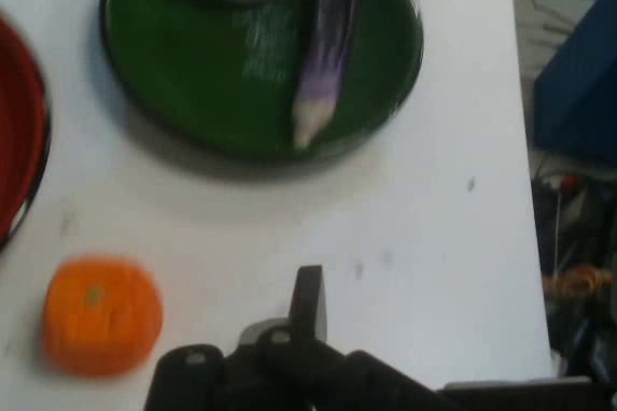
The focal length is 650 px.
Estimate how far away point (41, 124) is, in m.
0.380
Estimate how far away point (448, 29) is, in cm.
52.4
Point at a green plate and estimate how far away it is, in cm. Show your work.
Position in the image: (209, 65)
Edges: (103, 36), (422, 33)
Span in the image = √((422 - 103)² + (36 - 33)²) = 319 px
Real span ≈ 21.8 cm
Depth = focal length · real span / span in the image = 650 · 21.8 / 319 = 44.4 cm
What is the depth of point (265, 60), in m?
0.466
